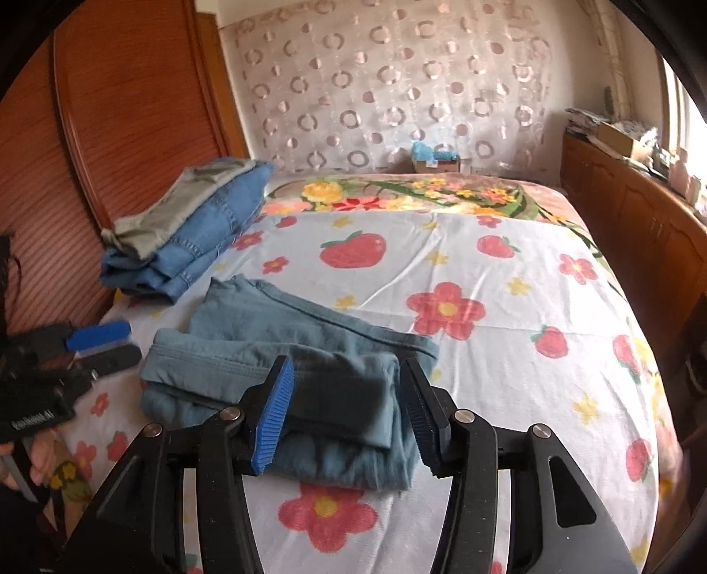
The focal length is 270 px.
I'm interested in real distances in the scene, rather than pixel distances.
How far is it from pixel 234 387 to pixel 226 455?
0.120 m

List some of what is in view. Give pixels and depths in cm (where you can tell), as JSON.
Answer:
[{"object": "strawberry-and-flower bedsheet", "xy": [507, 273], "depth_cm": 24.4}, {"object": "ring-patterned curtain", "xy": [397, 88]}]

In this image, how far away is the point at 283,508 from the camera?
12.3 centimetres

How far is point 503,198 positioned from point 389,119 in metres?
1.118

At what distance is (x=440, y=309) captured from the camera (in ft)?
0.742

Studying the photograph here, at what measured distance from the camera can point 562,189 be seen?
4.675 feet

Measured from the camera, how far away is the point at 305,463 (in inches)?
5.29

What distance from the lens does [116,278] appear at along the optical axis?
272 mm

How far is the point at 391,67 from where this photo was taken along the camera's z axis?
1350 millimetres

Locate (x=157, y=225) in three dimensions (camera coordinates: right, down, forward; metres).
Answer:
(-0.229, -0.081, 0.266)

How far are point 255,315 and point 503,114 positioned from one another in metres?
2.000

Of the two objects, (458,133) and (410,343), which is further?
(458,133)

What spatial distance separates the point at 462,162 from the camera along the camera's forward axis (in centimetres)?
166.9

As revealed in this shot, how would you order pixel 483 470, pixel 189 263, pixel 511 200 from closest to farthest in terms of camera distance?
pixel 483 470 < pixel 189 263 < pixel 511 200

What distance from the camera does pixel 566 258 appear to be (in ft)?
0.796

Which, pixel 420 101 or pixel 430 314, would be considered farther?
pixel 420 101

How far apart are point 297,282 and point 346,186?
43.41 inches

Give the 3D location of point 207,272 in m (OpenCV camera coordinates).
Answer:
(-0.193, -0.029, 0.344)
